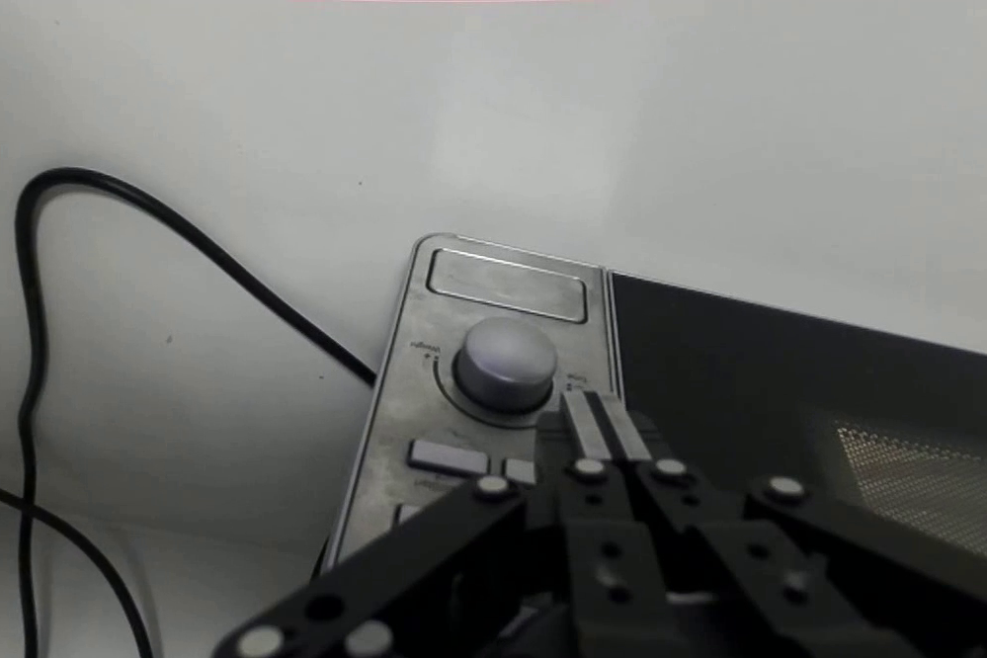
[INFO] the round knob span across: 31 millimetres
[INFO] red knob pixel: No red knob in view
